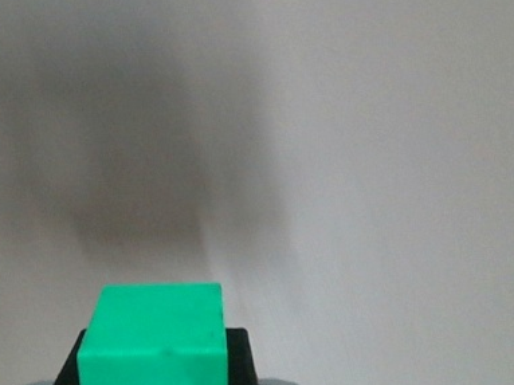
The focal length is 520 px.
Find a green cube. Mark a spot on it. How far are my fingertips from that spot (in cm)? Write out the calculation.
Where the fingertips would meet: pixel (163, 356), depth ≈ 16.4 cm
Green cube: pixel (152, 381), depth ≈ 11.9 cm
Ahead = object depth − fingertip depth = 11.9 − 16.4 = -4.5 cm
Right of the fingertips ≈ 0.0 cm
Down from the fingertips ≈ -1.0 cm
Total distance = √(ahead² + right² + down²) = √((-4.5)² + 0.0² + (-1.0)²) = 4.6 cm
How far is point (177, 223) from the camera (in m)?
0.21
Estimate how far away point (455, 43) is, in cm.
21.4
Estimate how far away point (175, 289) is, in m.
0.15
